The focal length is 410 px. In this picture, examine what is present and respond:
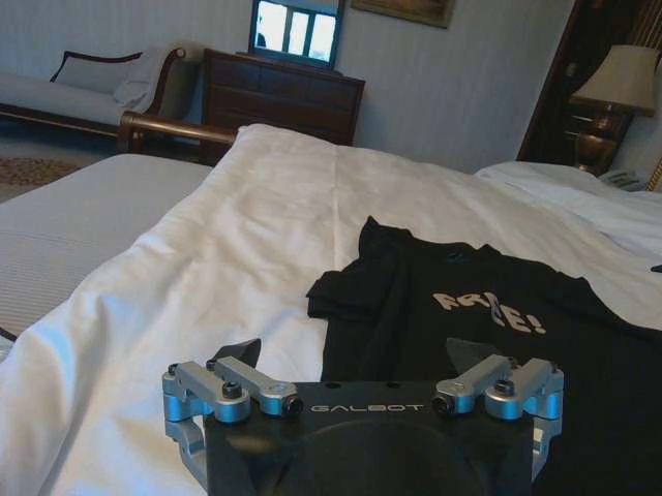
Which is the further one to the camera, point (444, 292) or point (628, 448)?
point (444, 292)

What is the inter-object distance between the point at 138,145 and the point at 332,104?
5.592 feet

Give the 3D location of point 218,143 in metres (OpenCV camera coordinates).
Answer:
(-0.474, -0.459, 1.687)

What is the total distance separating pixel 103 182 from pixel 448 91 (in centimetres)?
304.4

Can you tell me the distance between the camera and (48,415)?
30.3 centimetres

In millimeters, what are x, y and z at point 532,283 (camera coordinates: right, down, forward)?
(341, 51, 701)

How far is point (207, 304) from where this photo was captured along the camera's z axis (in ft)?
1.485

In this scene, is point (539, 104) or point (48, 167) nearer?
point (48, 167)

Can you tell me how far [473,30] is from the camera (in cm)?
330.3

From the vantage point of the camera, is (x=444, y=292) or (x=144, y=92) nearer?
(x=444, y=292)

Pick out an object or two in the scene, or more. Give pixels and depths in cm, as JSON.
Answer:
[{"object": "shirt", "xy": [498, 330], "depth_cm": 53.5}]

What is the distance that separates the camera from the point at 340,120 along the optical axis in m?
3.071

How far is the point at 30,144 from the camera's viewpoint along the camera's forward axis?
9.584ft

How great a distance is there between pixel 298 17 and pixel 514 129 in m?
2.087

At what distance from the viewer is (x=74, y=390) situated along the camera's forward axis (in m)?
0.328

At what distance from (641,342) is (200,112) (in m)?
3.368

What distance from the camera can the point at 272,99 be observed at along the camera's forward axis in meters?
2.987

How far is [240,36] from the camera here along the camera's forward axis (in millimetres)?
3245
